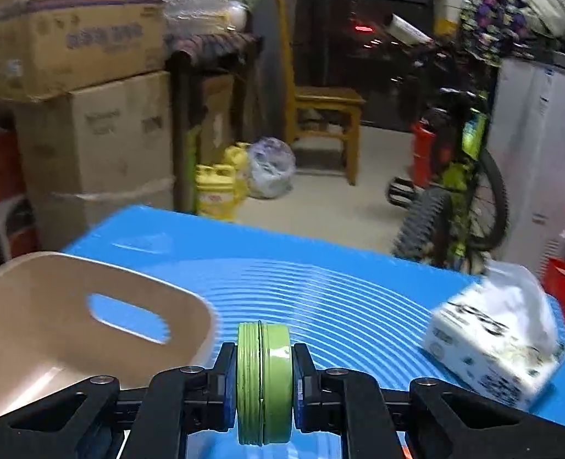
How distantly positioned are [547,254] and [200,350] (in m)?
1.412

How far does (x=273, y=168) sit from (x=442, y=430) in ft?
5.826

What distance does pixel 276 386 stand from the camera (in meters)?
0.111

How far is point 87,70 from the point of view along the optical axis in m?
0.838

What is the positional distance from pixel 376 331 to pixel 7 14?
92.7 centimetres

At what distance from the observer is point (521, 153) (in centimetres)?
129.4

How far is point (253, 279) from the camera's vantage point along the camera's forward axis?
0.501 m

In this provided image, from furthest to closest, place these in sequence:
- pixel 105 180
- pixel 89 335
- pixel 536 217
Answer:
1. pixel 536 217
2. pixel 105 180
3. pixel 89 335

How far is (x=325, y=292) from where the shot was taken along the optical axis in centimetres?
48.3

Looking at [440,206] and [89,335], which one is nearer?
[89,335]

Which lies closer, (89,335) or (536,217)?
(89,335)

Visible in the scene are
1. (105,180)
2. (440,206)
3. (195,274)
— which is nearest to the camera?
(195,274)

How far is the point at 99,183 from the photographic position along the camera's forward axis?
967 millimetres

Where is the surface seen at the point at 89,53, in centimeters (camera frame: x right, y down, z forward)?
(-44.2, -42.1, 82.5)

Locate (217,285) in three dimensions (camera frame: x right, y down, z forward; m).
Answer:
(-0.078, 0.066, 0.484)

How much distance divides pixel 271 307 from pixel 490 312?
23.6 centimetres

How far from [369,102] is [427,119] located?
3.639 ft

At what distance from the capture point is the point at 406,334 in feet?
1.384

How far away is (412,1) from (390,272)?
2799 millimetres

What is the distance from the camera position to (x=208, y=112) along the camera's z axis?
4.958 feet

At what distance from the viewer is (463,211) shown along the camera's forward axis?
861 mm

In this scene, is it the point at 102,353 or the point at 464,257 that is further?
the point at 464,257

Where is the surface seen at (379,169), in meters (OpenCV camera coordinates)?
(0.551, -0.343, 2.287)
